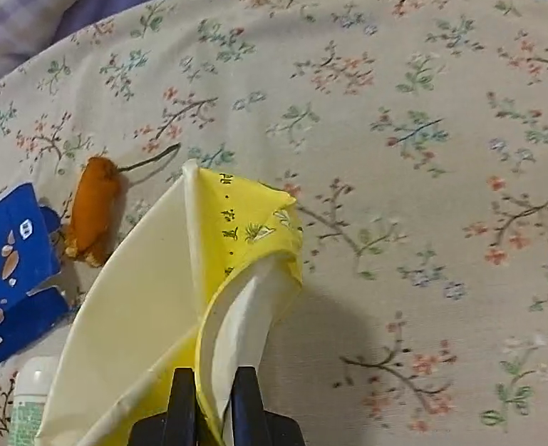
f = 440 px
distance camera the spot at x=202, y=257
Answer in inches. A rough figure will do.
It's 5 inches away.

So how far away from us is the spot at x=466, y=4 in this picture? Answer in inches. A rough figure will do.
Somewhere near 12 inches.

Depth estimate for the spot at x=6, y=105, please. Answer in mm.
Roughly 328 millimeters from the viewpoint.

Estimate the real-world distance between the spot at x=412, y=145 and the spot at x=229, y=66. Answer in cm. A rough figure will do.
About 14 centimeters.

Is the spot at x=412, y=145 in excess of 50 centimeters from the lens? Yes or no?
no

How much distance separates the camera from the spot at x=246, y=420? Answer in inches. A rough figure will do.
Somewhere near 3 inches.

